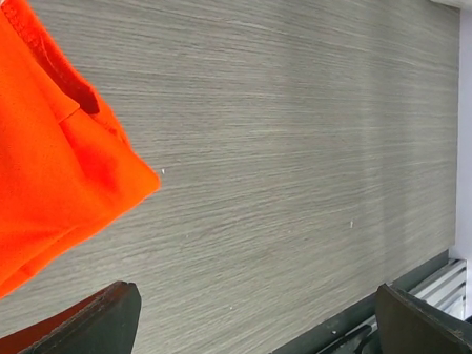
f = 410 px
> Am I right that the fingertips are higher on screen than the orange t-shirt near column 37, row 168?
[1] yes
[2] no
[2] no
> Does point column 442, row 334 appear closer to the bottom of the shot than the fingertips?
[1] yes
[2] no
[1] yes
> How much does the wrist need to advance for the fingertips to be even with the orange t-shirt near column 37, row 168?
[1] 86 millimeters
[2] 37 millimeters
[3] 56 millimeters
[3] 56 millimeters
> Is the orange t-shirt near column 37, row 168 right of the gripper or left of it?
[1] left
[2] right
[1] left
